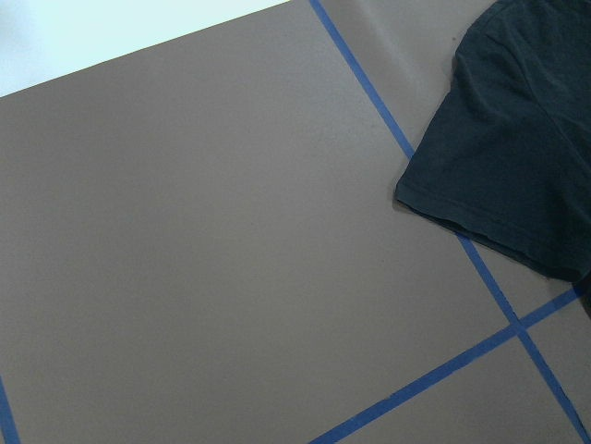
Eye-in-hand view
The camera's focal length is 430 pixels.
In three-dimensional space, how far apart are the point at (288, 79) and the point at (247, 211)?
They're about 14.9 cm apart.
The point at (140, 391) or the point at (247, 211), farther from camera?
The point at (247, 211), I'd say.
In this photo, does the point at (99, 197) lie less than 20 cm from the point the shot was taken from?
No.
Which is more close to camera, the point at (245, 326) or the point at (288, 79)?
Going with the point at (245, 326).
